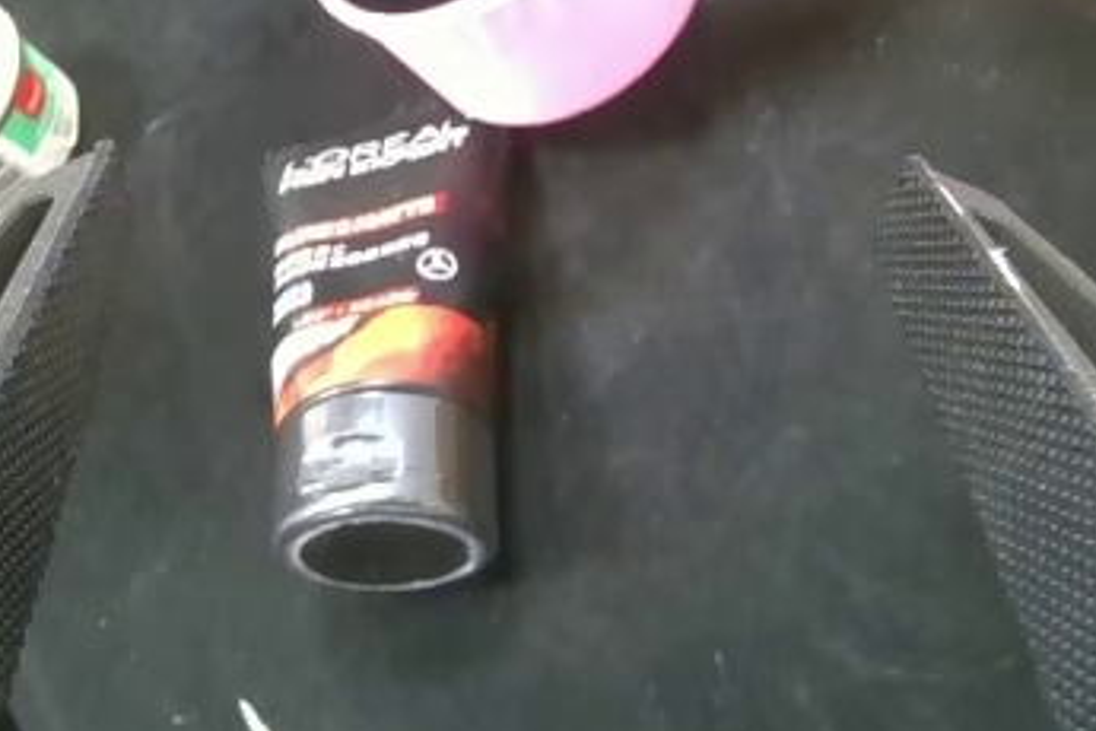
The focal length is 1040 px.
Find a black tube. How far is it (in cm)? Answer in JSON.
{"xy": [389, 214], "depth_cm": 25.7}
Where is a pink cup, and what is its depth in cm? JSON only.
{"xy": [538, 4], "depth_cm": 22.1}
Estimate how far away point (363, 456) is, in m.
0.211
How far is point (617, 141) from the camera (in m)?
0.272
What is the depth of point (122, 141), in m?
0.329
